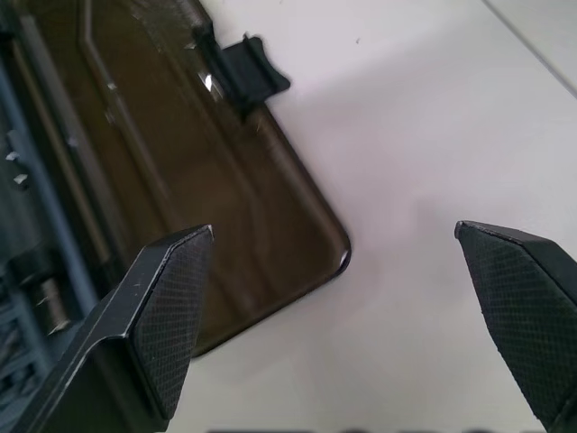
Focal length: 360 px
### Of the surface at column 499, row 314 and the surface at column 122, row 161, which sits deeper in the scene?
The surface at column 122, row 161 is further away.

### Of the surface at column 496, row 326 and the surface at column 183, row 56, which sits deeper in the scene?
The surface at column 183, row 56 is further away.

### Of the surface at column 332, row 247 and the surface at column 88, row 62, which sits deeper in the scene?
The surface at column 88, row 62 is further away.

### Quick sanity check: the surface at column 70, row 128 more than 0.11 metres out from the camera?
Yes.

